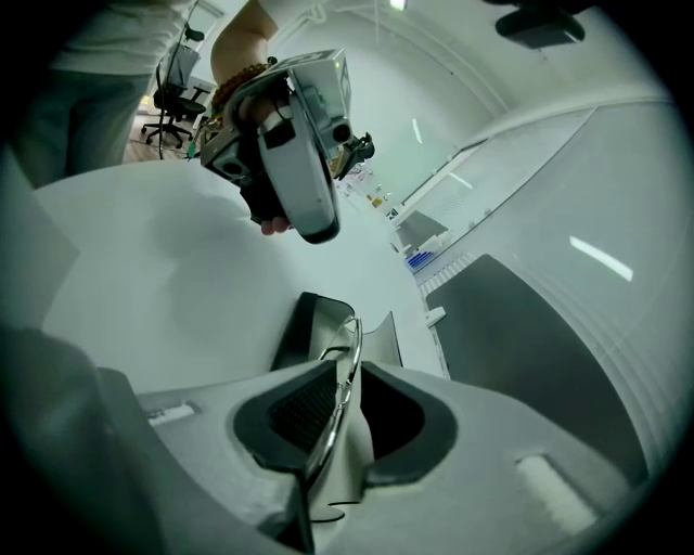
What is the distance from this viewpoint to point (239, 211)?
0.566ft

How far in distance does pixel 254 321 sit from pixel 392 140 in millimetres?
2999

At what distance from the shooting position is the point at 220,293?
0.344 ft

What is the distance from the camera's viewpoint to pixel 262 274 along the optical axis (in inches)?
5.74

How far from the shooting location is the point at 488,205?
1.828 feet

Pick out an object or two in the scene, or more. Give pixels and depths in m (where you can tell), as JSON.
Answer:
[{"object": "case", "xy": [300, 324], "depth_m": 0.129}, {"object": "office chair", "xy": [168, 104]}]

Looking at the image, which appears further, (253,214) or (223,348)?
(253,214)

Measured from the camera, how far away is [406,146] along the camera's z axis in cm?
205.5

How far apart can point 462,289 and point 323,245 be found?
1.278 ft

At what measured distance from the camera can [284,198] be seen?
8.4 centimetres

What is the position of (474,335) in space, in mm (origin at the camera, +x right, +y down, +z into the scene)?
(268, 121, 288)

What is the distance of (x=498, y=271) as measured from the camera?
33.1 centimetres

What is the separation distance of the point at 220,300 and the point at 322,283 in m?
0.120

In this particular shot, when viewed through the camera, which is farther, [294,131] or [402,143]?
[402,143]

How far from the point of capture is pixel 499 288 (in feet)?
0.988

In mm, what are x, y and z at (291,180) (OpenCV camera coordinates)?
(-32, -54, 81)

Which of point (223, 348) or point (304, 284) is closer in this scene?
point (223, 348)

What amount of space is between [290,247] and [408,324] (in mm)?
266
